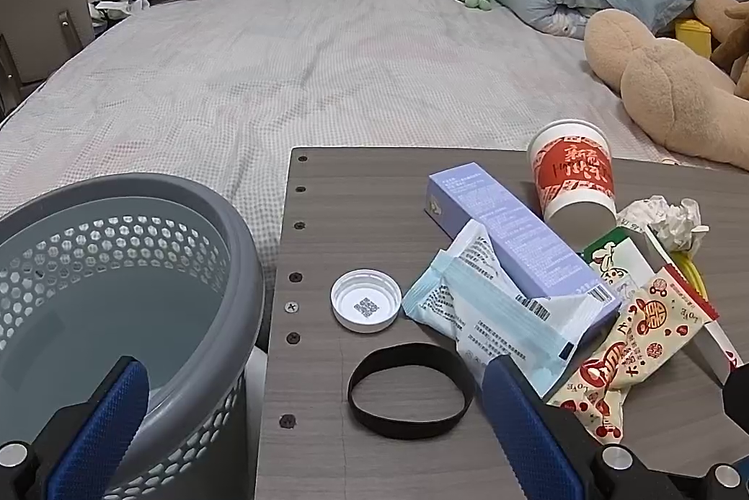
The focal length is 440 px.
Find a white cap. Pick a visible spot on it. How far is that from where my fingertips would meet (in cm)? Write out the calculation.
Where the fingertips would meet: pixel (314, 367), depth ≈ 13.1 cm
White cap: pixel (365, 301), depth ≈ 25.8 cm
Ahead = object depth - fingertip depth = 25.8 - 13.1 = 12.7 cm
Right of the fingertips ≈ 3.0 cm
Down from the fingertips ≈ -0.5 cm
Straight-line distance = sqrt(ahead^2 + right^2 + down^2) = sqrt(12.7^2 + 3.0^2 + (-0.5)^2) = 13.1 cm
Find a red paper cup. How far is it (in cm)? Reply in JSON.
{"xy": [573, 179], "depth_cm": 25.6}
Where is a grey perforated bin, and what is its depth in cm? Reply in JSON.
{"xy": [83, 330], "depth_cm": 38.5}
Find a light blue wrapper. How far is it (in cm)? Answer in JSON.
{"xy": [486, 316], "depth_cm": 20.4}
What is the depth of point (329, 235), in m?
0.30
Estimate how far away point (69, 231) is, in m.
0.34
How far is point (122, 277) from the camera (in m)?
0.38
